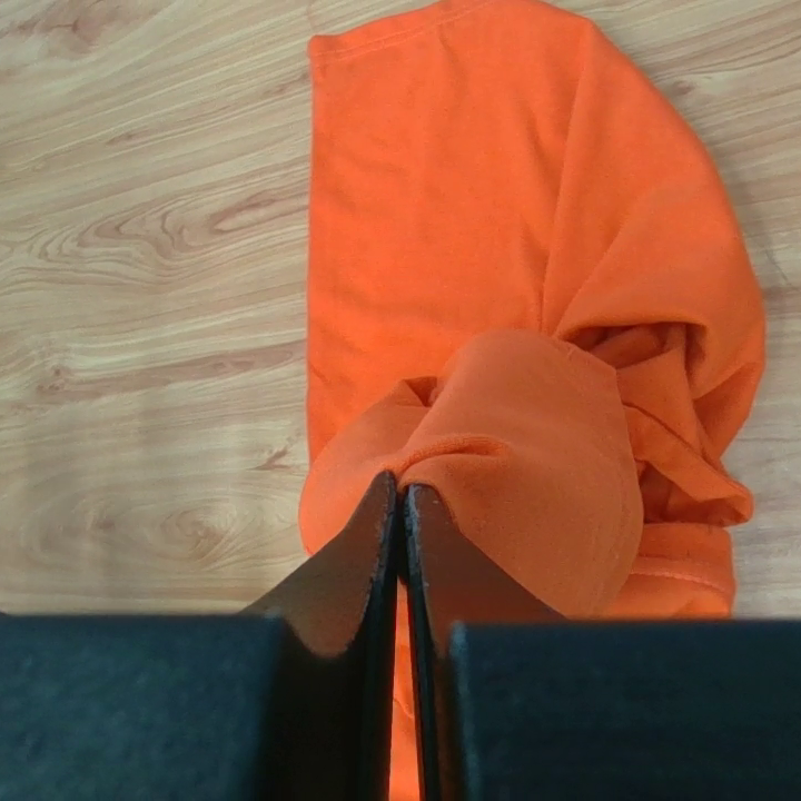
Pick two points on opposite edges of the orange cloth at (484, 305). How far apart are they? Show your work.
Physical span ≈ 23.7 cm
Edge pixels: (308, 302), (762, 312)
Span in pixels = sqrt((762 - 308)^2 + (312 - 302)^2) = 454 px
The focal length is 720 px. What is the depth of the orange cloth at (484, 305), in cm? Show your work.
Distance from the camera = focal length * physical span / span in pixels = 720 * 23.7 / 454 = 37.6 cm
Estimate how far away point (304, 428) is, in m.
0.41
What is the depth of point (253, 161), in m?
0.46
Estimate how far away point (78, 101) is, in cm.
53.1
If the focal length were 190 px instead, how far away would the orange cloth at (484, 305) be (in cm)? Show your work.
Distance from the camera = focal length * physical span / span in pixels = 190 * 23.7 / 454 = 9.9 cm
